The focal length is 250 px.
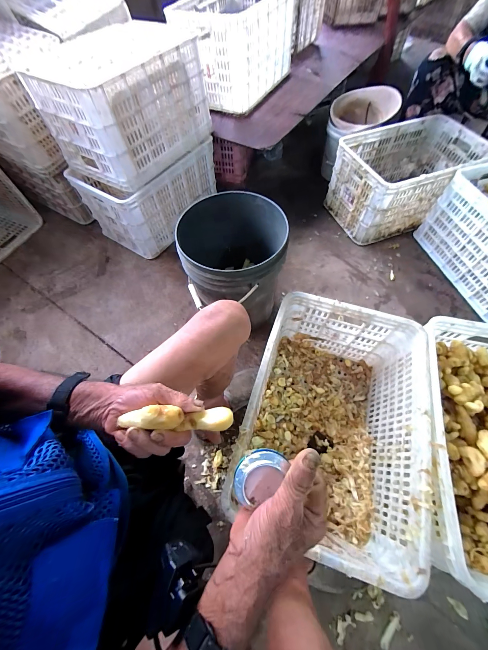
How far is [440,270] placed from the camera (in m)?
1.067

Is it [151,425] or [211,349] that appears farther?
[211,349]

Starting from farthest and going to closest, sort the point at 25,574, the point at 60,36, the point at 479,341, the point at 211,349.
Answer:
1. the point at 60,36
2. the point at 479,341
3. the point at 211,349
4. the point at 25,574

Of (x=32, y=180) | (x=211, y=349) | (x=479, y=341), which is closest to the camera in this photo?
(x=211, y=349)

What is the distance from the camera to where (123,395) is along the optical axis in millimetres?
322

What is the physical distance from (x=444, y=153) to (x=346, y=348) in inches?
42.79

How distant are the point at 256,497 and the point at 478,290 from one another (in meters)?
1.142

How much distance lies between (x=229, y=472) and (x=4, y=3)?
69.95 inches

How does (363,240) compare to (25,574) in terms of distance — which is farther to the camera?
(363,240)

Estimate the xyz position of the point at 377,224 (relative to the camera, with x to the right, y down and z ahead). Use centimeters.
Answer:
(56.3, -42.4, 105.5)

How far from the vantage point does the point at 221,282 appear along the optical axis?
2.093 ft

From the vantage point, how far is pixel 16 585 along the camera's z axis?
19.0 centimetres

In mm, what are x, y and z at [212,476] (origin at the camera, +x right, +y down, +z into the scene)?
(-90, 435, 713)

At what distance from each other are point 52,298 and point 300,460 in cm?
121.3

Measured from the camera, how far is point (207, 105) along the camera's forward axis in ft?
3.368

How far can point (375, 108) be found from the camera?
1.200m

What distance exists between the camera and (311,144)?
1.503 m

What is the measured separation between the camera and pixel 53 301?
3.446 ft

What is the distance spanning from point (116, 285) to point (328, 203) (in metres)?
1.081

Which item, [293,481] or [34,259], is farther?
[34,259]

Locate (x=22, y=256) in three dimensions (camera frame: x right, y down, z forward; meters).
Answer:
(-1.085, -0.335, 1.224)

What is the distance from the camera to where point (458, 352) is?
642 mm

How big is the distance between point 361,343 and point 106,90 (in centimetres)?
103.8
